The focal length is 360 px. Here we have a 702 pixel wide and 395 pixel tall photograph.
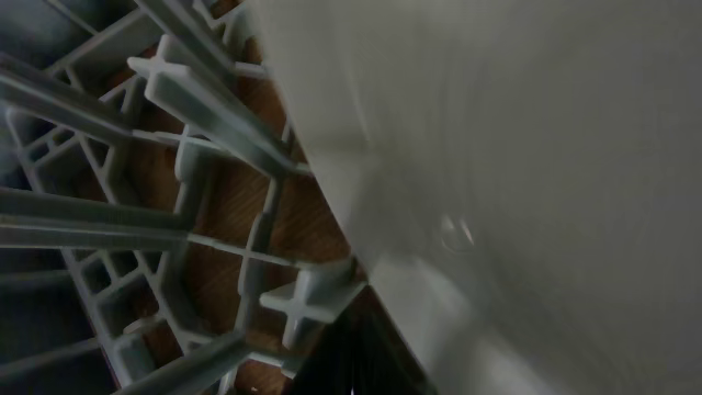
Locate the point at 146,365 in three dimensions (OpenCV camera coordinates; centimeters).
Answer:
(-8.5, 7.1, 14.8)

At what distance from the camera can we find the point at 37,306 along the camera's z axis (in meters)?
0.13

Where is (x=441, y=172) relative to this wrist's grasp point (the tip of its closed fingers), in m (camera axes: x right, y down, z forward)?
(0.036, -0.044, 0.040)

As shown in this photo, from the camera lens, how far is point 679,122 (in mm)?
127

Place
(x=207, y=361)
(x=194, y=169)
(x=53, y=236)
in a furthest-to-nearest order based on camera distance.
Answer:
(x=194, y=169), (x=207, y=361), (x=53, y=236)

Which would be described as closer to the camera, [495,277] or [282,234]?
[495,277]

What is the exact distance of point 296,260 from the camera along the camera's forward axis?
0.14 metres

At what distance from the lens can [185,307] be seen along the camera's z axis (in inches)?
5.85

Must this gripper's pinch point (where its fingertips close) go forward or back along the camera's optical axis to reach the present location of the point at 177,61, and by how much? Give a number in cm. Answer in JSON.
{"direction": "back", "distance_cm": 2.2}

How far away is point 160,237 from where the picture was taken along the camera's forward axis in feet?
0.44

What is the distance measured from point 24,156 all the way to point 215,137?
0.13 metres

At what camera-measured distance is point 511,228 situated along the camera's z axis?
0.13m

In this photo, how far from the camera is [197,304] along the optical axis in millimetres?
153

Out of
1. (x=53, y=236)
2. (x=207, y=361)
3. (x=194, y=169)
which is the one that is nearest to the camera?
(x=53, y=236)

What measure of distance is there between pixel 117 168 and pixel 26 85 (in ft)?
0.16

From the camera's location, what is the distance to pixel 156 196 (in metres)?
0.16

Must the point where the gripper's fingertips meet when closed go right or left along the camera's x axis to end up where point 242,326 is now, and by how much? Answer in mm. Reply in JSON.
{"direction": "left", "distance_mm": 40}

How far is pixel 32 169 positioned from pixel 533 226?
0.693ft

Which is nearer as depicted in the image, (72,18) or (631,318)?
(631,318)

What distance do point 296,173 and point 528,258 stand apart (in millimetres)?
94

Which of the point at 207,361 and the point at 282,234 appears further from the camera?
the point at 282,234

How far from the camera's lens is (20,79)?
11.0cm

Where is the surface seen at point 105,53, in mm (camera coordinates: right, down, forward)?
(-114, -67, 166)

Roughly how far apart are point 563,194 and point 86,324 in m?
0.20

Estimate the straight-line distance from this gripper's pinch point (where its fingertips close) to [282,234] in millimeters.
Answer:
66

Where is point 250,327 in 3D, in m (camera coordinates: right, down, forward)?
(-0.038, 0.052, 0.140)
